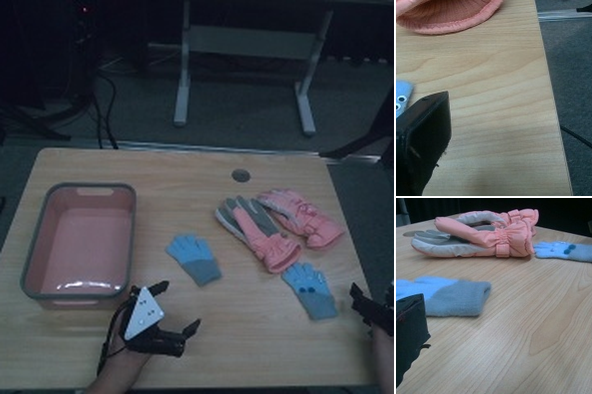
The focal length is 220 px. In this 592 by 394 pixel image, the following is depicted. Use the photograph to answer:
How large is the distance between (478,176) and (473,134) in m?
0.025

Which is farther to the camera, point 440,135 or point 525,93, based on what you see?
point 525,93

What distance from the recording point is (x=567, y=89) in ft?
2.934

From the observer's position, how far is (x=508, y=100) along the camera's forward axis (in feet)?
0.469

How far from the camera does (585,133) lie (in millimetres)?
769

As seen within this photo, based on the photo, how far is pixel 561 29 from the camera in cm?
113.4

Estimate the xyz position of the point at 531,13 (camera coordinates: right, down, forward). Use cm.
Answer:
(3.6, -8.0, 19.9)

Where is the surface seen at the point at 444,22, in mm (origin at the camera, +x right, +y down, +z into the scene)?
(-43, -66, 192)

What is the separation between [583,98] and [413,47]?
0.802m

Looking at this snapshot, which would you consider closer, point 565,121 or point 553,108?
point 553,108

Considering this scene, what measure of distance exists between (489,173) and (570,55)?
1001 millimetres

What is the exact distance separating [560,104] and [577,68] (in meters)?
0.219

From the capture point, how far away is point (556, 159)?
0.115 m

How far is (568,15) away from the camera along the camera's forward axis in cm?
118.9

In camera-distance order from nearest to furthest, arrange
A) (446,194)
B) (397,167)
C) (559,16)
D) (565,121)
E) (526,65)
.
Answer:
(397,167) → (446,194) → (526,65) → (565,121) → (559,16)

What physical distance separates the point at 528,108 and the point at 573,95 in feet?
2.618

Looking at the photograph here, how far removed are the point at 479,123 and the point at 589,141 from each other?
72.0cm

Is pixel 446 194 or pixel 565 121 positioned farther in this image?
pixel 565 121

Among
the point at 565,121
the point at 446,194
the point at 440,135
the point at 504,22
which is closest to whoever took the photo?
the point at 440,135

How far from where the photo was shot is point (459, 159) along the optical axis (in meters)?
0.124

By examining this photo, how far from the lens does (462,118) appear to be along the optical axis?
140mm

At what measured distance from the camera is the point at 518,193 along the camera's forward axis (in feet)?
0.354

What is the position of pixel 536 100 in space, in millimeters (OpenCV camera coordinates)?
(28, 1, 140)
